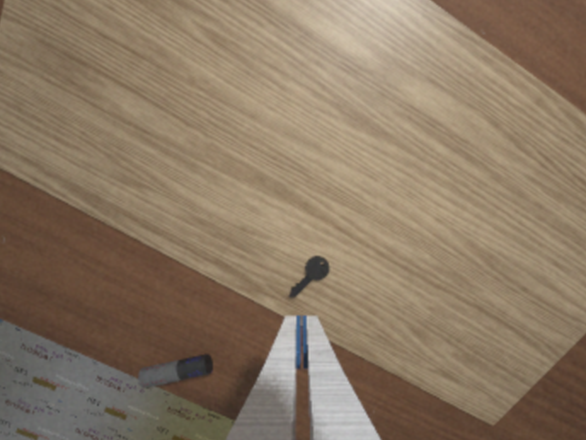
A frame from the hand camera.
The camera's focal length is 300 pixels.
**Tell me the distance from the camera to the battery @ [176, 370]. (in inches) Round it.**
The camera is separated from the battery @ [176, 370] by 10 in.

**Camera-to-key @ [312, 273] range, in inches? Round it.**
Judging by eye, the key @ [312, 273] is 10 in from the camera.

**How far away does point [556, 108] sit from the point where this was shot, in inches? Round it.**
Measured from the camera, point [556, 108] is 9 in away.

